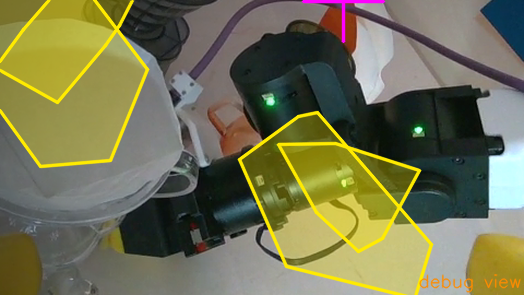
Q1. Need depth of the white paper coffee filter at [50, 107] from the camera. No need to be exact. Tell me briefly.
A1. I'd estimate 0.20 m.

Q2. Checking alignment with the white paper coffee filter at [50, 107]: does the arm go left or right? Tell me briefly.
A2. Pretty sure it's left.

